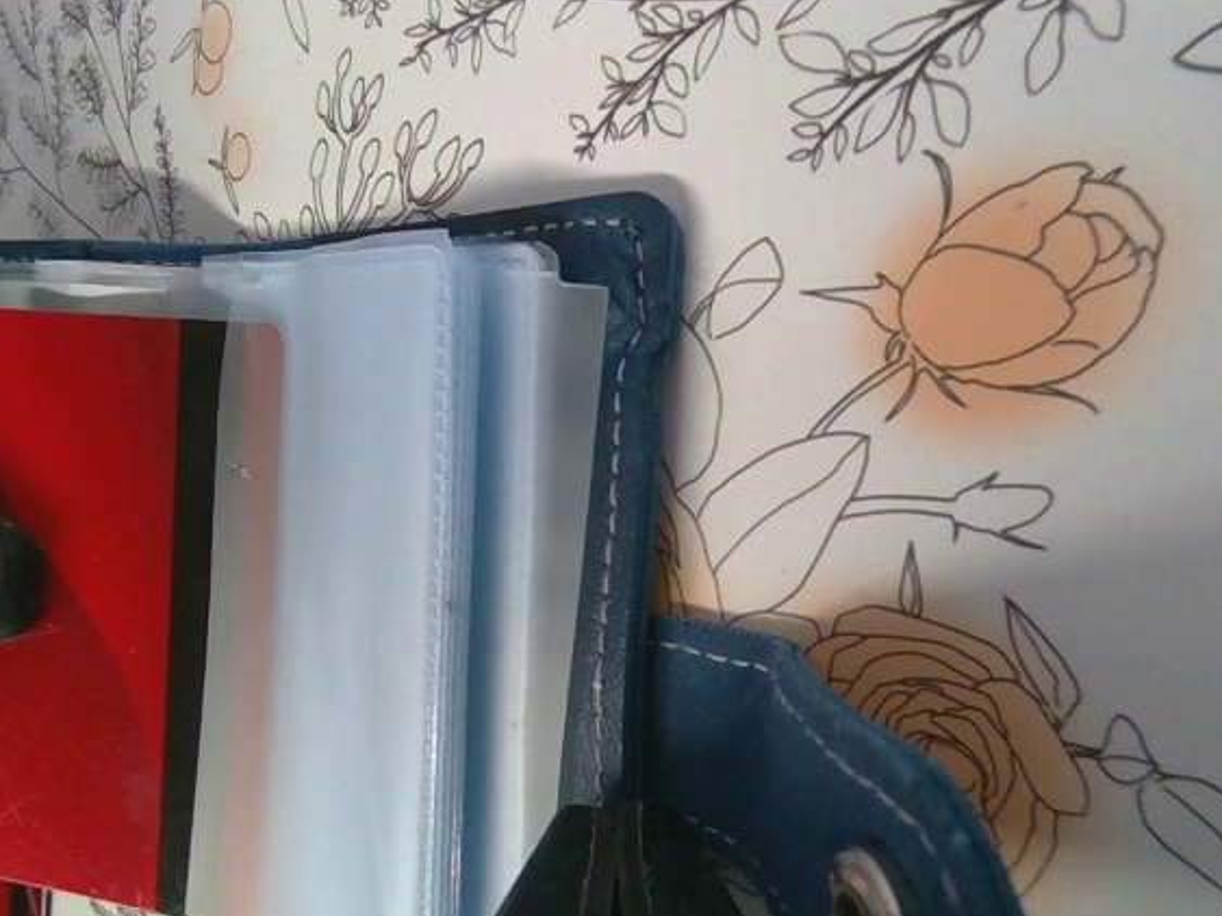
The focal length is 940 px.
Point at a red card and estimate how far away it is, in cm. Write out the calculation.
Pixel: (92, 385)
Edges: (64, 888), (99, 316)
Apparent size = √((99 − 64)² + (888 − 316)²) = 573 px
Physical size ≈ 8.6 cm
Depth = focal length × physical size ÷ apparent size = 940 × 8.6 ÷ 573 = 14.1 cm
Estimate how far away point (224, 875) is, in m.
0.131
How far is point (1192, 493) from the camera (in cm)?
6.5
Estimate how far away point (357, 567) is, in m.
0.109
